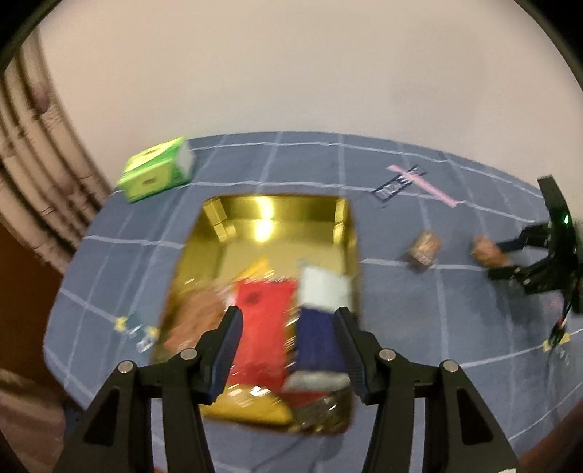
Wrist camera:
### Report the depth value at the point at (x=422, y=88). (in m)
Maybe 0.282 m.

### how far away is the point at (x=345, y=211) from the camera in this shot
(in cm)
The point at (x=345, y=211) sits about 24.8 cm away.

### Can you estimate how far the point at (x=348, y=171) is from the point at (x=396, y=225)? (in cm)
roughly 12.4 cm

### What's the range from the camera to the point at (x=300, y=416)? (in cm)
Roughly 14.1 cm from the viewpoint.

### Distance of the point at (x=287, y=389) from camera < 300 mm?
yes

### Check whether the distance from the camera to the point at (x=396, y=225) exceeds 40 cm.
no

